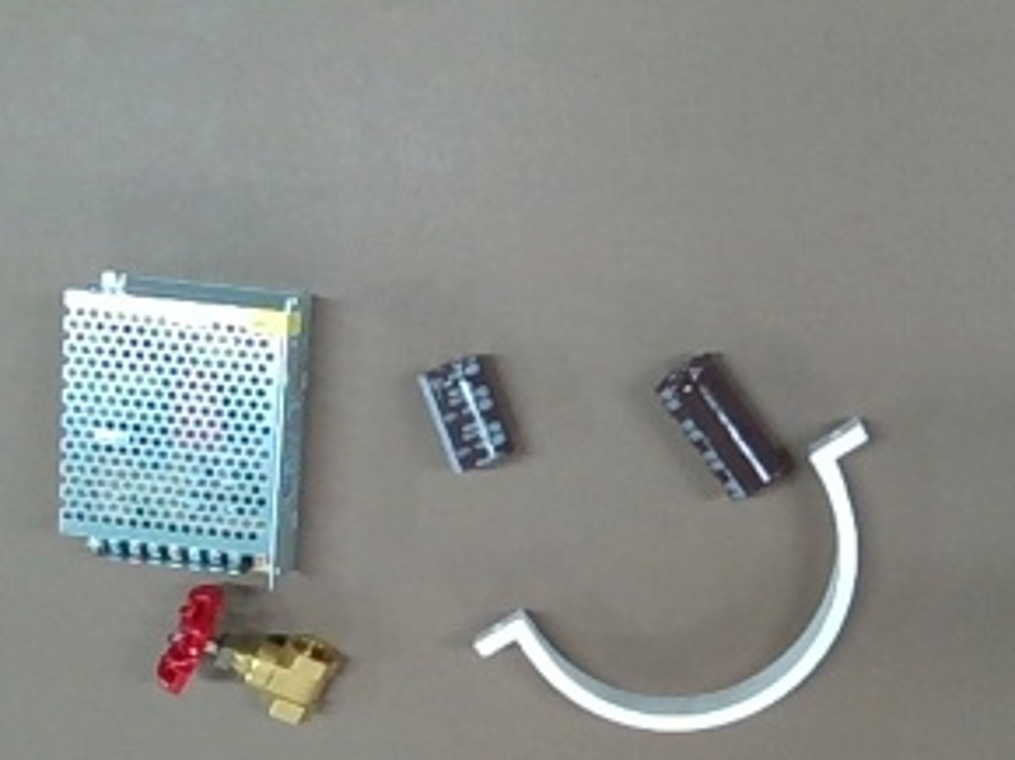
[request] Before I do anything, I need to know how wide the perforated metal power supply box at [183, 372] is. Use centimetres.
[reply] 10.7 centimetres
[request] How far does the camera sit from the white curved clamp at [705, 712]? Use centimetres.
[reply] 61.5 centimetres
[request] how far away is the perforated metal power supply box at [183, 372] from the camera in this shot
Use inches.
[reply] 23.1 inches
